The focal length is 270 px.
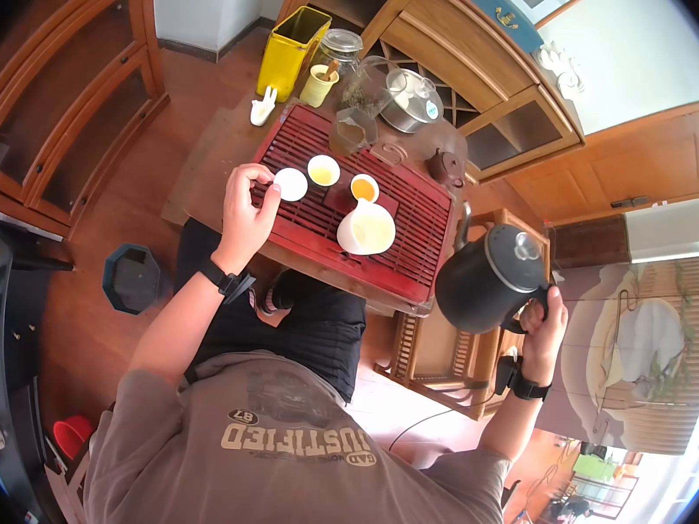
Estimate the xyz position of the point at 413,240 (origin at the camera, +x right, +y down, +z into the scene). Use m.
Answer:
(0.131, -0.045, 0.539)

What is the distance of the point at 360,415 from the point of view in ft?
3.864

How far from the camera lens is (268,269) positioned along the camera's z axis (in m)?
1.219

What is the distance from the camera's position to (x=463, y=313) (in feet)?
1.283

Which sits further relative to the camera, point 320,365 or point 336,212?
point 320,365

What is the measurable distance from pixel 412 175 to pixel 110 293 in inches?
40.72

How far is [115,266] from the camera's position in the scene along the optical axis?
2.124ft

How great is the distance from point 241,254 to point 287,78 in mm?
360

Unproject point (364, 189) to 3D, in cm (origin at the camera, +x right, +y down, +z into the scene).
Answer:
(2.5, -12.3, 44.7)

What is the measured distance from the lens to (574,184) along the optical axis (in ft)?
4.831

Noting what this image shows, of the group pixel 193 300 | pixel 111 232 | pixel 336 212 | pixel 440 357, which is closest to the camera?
pixel 193 300

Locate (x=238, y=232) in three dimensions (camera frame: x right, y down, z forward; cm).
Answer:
(-14.7, -3.9, 33.7)

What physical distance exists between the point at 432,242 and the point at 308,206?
0.903ft

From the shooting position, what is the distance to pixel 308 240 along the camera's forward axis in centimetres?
44.5

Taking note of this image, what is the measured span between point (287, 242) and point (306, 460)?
0.325 metres

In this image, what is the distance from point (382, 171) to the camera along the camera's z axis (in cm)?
52.3

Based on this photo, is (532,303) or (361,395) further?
(361,395)

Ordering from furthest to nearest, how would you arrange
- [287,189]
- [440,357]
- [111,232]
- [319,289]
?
[440,357], [111,232], [319,289], [287,189]

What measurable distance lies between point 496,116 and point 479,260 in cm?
106.0

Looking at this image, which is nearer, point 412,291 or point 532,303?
point 532,303

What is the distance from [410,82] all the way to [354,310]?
1.912ft

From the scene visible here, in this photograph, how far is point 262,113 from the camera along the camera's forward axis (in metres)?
0.459

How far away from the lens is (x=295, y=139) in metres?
0.450
